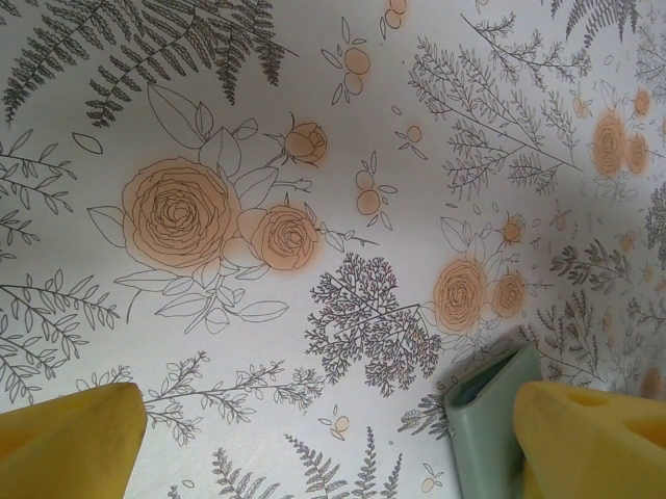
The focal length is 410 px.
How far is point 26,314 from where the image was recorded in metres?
0.12

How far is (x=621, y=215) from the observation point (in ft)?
0.99

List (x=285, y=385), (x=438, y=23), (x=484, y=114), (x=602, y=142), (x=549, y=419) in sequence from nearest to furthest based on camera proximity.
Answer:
1. (x=549, y=419)
2. (x=285, y=385)
3. (x=438, y=23)
4. (x=484, y=114)
5. (x=602, y=142)

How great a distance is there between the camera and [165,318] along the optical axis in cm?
14.4

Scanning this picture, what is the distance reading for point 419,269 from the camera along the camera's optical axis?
7.97 inches

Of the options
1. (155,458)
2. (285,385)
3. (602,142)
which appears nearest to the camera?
(155,458)

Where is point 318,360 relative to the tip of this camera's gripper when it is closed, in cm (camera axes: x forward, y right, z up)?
(8.3, -0.9, -1.4)

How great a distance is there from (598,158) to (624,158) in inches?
1.43

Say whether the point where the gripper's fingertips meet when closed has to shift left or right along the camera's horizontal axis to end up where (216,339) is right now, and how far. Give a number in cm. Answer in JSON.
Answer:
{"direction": "left", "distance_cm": 4.7}

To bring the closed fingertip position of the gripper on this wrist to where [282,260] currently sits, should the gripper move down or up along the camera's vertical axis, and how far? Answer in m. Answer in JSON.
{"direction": "up", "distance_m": 0.030}

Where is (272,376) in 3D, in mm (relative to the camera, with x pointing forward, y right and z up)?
(166, -26, -52)

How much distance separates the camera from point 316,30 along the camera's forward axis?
164 millimetres

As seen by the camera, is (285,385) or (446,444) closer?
(285,385)

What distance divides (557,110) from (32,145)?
0.881ft

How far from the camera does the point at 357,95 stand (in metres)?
0.18

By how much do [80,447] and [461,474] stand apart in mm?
202

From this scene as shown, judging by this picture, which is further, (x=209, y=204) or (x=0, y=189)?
(x=209, y=204)

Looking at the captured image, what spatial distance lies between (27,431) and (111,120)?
0.10 meters

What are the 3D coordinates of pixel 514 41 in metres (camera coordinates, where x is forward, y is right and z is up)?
(0.226, 0.100, 0.118)

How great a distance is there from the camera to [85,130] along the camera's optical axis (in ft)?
0.42

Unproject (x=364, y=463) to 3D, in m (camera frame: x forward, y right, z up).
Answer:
(0.194, 0.014, -0.103)

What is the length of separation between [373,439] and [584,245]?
0.648 ft

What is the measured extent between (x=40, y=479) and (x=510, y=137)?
0.24 metres

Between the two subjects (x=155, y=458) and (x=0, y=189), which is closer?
(x=0, y=189)

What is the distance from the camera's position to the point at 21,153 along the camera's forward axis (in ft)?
0.39

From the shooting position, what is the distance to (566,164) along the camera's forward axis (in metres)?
0.26

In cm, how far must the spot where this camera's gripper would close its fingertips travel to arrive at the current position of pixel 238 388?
8.0
